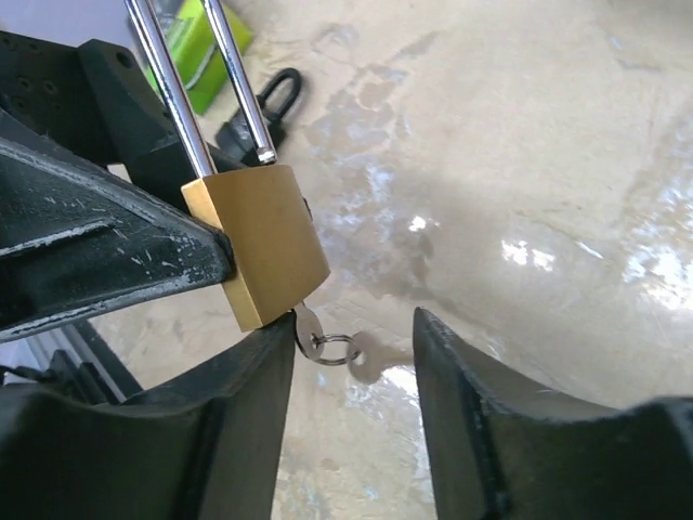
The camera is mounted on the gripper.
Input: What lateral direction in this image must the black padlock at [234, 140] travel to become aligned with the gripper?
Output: Right.
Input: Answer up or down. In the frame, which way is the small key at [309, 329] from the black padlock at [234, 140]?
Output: Down.
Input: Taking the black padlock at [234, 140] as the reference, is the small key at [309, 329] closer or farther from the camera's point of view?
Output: Closer.
